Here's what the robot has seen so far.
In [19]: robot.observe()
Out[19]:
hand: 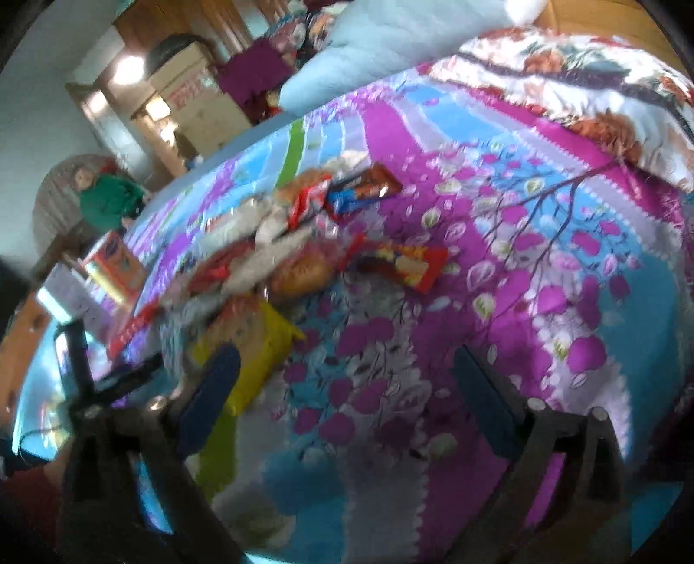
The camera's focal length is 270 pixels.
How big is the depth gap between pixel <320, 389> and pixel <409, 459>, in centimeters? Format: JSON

{"value_cm": 4.7}

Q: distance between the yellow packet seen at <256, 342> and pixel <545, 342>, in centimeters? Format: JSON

{"value_cm": 18.5}

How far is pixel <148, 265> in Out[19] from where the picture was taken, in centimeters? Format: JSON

{"value_cm": 49.9}

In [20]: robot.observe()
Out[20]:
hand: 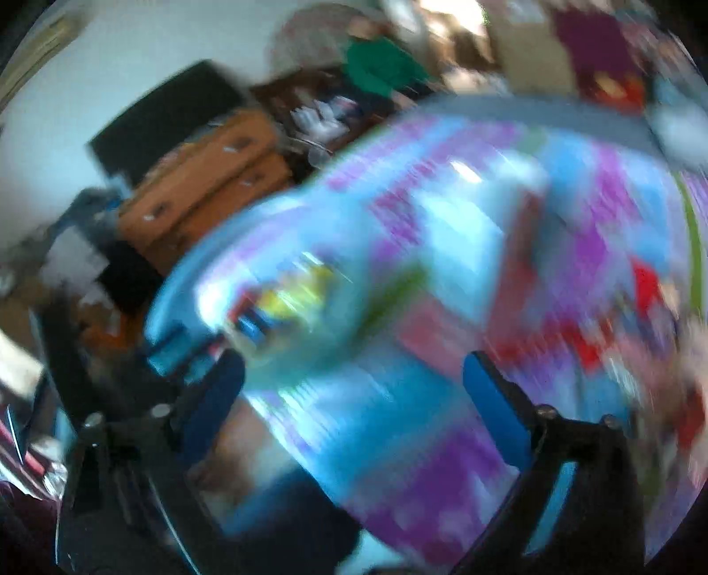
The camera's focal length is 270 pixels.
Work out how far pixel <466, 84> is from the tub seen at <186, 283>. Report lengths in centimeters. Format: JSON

{"value_cm": 443.4}

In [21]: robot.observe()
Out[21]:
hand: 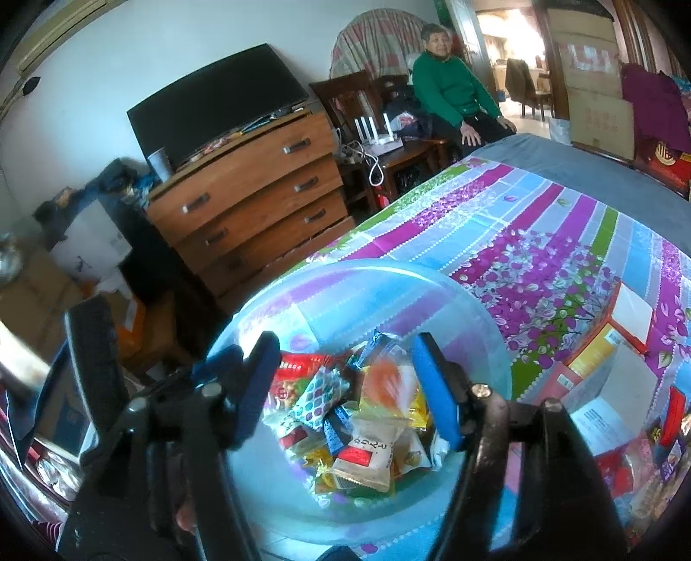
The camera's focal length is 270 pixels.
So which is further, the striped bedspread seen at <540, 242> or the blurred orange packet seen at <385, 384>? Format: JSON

{"value": "striped bedspread"}

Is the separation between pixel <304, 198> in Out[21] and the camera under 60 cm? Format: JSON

{"value": false}

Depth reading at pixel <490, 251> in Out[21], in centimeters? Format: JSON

{"value_cm": 47.1}

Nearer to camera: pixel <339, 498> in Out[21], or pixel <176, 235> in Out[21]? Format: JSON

{"value": "pixel <339, 498> in Out[21]"}

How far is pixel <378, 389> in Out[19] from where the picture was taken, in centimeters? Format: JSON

{"value_cm": 14.5}

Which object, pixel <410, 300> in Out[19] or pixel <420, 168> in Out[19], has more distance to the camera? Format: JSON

{"value": "pixel <420, 168> in Out[19]"}

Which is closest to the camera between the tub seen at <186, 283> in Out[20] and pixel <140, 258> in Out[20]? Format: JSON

{"value": "tub seen at <186, 283> in Out[20]"}

